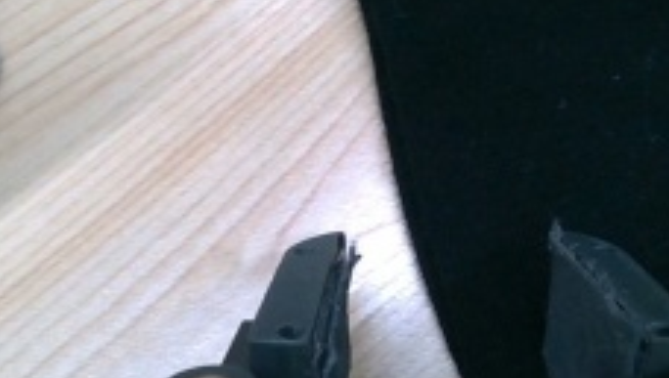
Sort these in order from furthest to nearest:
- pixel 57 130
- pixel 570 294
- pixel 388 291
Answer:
1. pixel 57 130
2. pixel 388 291
3. pixel 570 294

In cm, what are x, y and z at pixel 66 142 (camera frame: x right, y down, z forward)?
(-5.5, -0.9, 13.8)

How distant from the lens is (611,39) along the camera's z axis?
0.442 ft

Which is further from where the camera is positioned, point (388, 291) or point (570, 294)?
point (388, 291)

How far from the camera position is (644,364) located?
0.066 meters

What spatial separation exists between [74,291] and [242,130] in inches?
1.78

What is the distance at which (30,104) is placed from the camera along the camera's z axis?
0.143 metres

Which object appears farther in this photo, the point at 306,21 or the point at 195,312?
the point at 306,21

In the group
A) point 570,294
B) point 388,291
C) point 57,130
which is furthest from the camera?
point 57,130

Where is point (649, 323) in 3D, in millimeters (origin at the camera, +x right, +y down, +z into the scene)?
(35, 15, 67)

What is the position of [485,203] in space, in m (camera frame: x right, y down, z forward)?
(0.029, 0.003, 0.119)

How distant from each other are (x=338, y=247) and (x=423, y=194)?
0.036m

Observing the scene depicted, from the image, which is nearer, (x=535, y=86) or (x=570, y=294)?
(x=570, y=294)

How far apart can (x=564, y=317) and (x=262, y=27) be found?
9.3 cm

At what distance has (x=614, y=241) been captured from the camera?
0.102 meters

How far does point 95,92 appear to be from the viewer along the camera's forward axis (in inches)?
5.60

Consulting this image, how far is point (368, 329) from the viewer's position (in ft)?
0.373

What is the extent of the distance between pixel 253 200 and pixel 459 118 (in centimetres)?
4.4

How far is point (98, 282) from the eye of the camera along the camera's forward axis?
12.3cm

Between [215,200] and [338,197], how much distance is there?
0.080ft

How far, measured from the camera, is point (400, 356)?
0.111 meters

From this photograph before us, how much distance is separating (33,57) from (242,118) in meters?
0.051

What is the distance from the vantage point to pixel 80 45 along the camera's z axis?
5.84 inches
